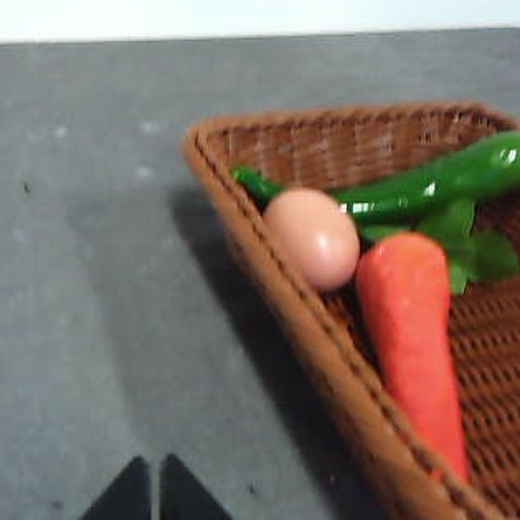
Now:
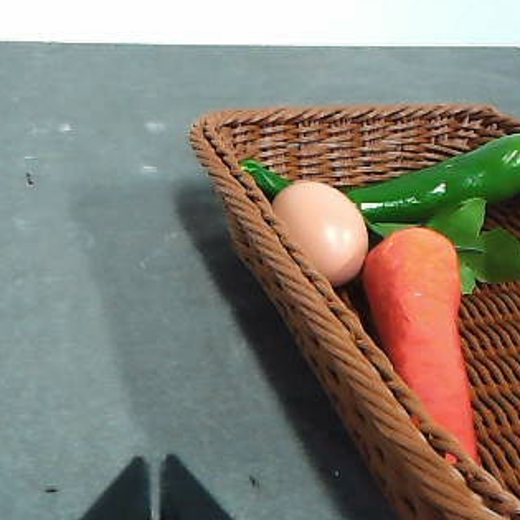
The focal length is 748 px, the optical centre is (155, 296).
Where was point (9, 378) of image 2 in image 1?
[13, 395]
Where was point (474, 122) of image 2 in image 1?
[464, 118]
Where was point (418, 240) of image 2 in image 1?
[407, 247]
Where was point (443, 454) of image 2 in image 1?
[429, 470]
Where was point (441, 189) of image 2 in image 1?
[431, 189]
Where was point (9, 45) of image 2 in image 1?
[2, 47]
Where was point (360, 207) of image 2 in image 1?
[351, 210]
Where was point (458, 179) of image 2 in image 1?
[447, 179]
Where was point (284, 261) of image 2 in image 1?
[275, 276]
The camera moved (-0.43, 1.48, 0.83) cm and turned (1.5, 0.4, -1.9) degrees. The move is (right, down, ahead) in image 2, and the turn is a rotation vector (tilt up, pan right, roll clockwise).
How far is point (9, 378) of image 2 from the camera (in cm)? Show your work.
Match in image 1: (13, 395)
Lens distortion: small
With the camera's turn undone = (13, 395) rotated by (-1.5, -0.4, 1.9) degrees = (3, 410)
Shift in y = 410 - 378 = 32 px
Pixels from centre = 410 - 296 = 114 px
Depth = (focal length × move down - pixels from centre × move ahead) / shift = (748 × 1.48 - 114 × 0.83) / 32 = (1107.04 - 94.62) / 32 = 1012.42 / 32 = 31.6 cm
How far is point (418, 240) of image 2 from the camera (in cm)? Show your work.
Match in image 1: (407, 247)
Lens distortion: small
With the camera's turn undone = (407, 247) rotated by (-1.5, -0.4, 1.9) degrees = (402, 275)
Shift in y = 275 - 240 = 35 px
Pixels from centre = 275 - 296 = -21 px
Depth = (focal length × move down - pixels from centre × move ahead) / shift = (748 × 1.48 - (-21) × 0.83) / 35 = (1107.04 - (-17.43)) / 35 = 1124.47 / 35 = 32.1 cm
